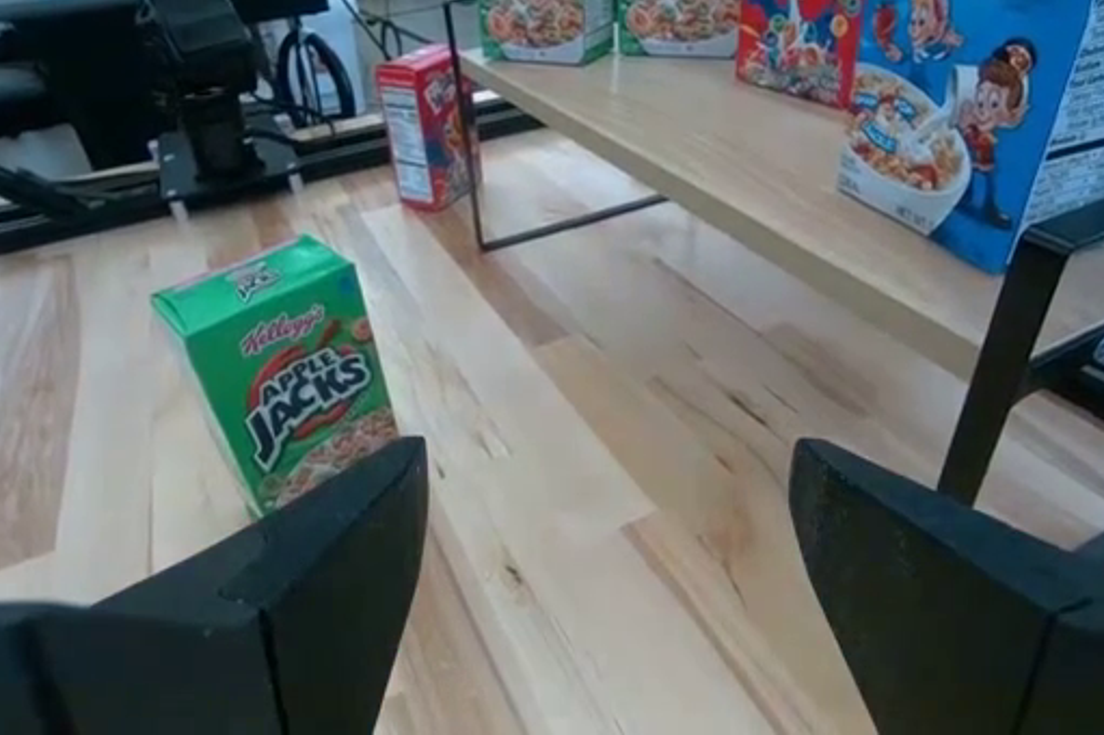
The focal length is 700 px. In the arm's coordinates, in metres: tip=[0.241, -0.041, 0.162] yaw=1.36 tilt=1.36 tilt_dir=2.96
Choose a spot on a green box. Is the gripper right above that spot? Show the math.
Green box: at (292, 379)
Where the gripper would land: below the image
Error right in the image ≈ -0.128 m
Error up in the image ≈ 0.155 m
Image right, in the arm's axes = (cos(yaw), sin(yaw)) = (cos(1.36), sin(1.36)) = (0.209, 0.978)
Image up, in the arm's axes = (-sin(yaw), cos(yaw)) = (-0.978, 0.209)
Move = error right * image right + error up * image up = -0.128 * (0.209, 0.978) + 0.155 * (-0.978, 0.209) = (-0.178, -0.093) m
New position = tip + move = (0.241, -0.041) + (-0.178, -0.093) = (0.063, -0.134) m
Distance to move = sqrt((-0.178)^2 + (-0.093)^2) = 0.201 m
Lined up (within 0.02 m)? 0.201 >= 0.02, so no
